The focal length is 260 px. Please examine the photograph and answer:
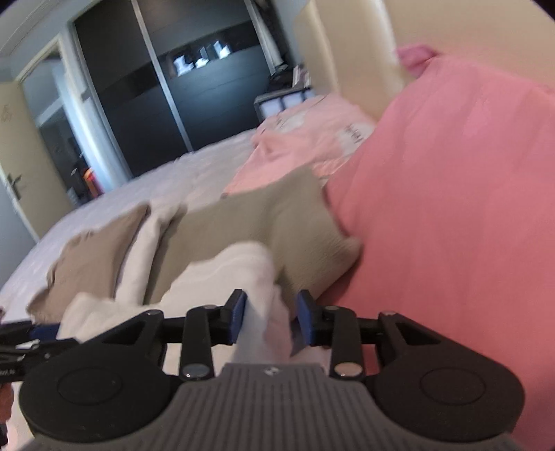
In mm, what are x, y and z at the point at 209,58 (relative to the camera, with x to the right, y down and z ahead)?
(-523, -1446, 1736)

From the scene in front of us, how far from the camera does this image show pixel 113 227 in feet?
1.24

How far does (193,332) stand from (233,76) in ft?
7.28

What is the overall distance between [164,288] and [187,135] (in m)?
2.11

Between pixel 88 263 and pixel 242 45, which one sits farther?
pixel 242 45

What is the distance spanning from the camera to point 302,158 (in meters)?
0.56

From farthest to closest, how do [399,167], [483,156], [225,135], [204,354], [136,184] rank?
[225,135], [136,184], [399,167], [483,156], [204,354]

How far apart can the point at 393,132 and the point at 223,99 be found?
6.748ft

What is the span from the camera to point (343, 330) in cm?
7.7

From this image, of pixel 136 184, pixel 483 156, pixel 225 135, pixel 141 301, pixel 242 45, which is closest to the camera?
pixel 483 156

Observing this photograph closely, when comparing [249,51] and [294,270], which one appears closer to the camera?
[294,270]

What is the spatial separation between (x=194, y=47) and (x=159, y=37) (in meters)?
0.35

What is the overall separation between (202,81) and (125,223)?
1.95 m

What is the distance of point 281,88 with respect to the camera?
1.62m

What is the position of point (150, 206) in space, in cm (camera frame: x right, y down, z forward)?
(-22.2, -4.9, 43.3)

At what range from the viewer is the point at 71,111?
246.5 cm

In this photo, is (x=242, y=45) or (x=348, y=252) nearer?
(x=348, y=252)

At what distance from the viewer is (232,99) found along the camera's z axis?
193.8 centimetres

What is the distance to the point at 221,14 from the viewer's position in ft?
4.99

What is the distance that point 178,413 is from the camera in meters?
0.04

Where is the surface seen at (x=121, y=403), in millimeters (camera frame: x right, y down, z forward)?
(-32, 36, 39)

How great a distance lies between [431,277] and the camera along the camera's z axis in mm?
122

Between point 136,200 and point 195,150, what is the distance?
139.8 centimetres
